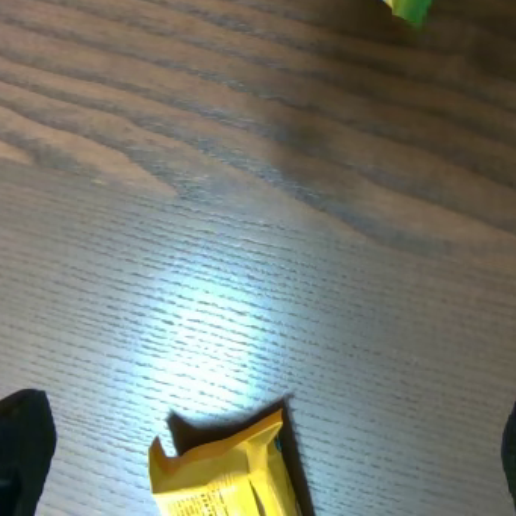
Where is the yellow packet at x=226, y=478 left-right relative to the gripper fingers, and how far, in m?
Left 0.017 meters.
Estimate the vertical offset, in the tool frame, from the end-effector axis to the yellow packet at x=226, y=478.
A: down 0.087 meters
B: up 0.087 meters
A
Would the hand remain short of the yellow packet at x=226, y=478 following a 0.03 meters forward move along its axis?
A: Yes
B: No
A
